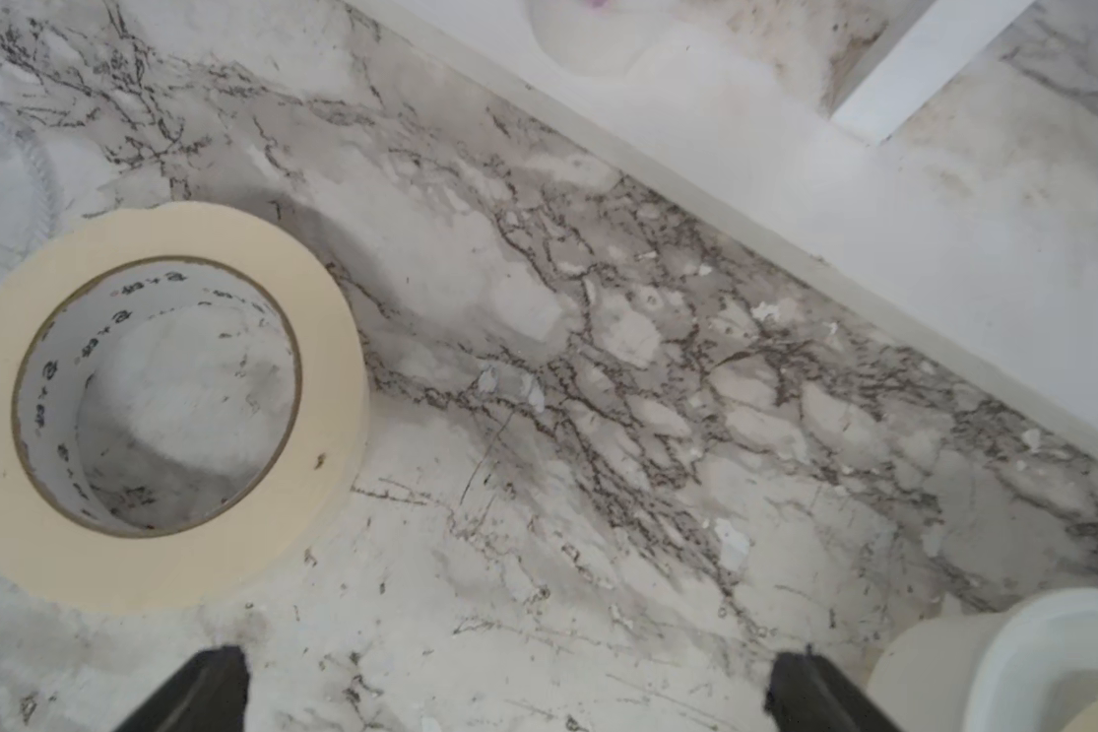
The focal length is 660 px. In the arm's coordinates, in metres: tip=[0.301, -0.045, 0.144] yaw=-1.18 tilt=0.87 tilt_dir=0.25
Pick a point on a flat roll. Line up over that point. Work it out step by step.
Flat roll: at (336, 372)
Going straight down, the gripper lands at: (438, 634)
Gap right in the picture ≈ -0.037 m
Gap up in the picture ≈ 0.070 m
Picture right, in the arm's axes = (cos(yaw), sin(yaw)) = (cos(-1.18), sin(-1.18)) = (0.381, -0.925)
Picture up, in the arm's axes = (-sin(yaw), cos(yaw)) = (0.925, 0.381)
Move = gap right × picture right + gap up × picture up = -0.037 × (0.381, -0.925) + 0.070 × (0.925, 0.381) = (0.051, 0.061) m
Target = tip + move = (0.301, -0.045) + (0.051, 0.061) = (0.352, 0.016) m
Length of the move = √(0.051² + 0.061²) = 0.080 m
Lined up already (within 0.02 m)? 0.080 ≥ 0.02, so no
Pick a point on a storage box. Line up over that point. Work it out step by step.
Storage box: at (1086, 614)
Going straight down, the gripper lands at: (438, 634)
Gap right in the picture ≈ 0.174 m
Gap up in the picture ≈ 0.006 m
Picture right, in the arm's axes = (cos(yaw), sin(yaw)) = (cos(-1.18), sin(-1.18)) = (0.381, -0.925)
Picture up, in the arm's axes = (-sin(yaw), cos(yaw)) = (0.925, 0.381)
Move = gap right × picture right + gap up × picture up = 0.174 × (0.381, -0.925) + 0.006 × (0.925, 0.381) = (0.072, -0.159) m
Target = tip + move = (0.301, -0.045) + (0.072, -0.159) = (0.373, -0.204) m
Length of the move = √(0.072² + (-0.159)²) = 0.175 m
Lined up already (within 0.02 m)? 0.175 ≥ 0.02, so no
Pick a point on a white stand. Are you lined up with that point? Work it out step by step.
White stand: at (779, 136)
Going straight down, the gripper lands at: (438, 634)
Gap right in the picture ≈ 0.137 m
Gap up in the picture ≈ 0.182 m
Picture right, in the arm's axes = (cos(yaw), sin(yaw)) = (cos(-1.18), sin(-1.18)) = (0.381, -0.925)
Picture up, in the arm's axes = (-sin(yaw), cos(yaw)) = (0.925, 0.381)
Move = gap right × picture right + gap up × picture up = 0.137 × (0.381, -0.925) + 0.182 × (0.925, 0.381) = (0.221, -0.057) m
Target = tip + move = (0.301, -0.045) + (0.221, -0.057) = (0.522, -0.102) m
Length of the move = √(0.221² + (-0.057)²) = 0.228 m
Lined up (within 0.02 m)? 0.228 ≥ 0.02, so no
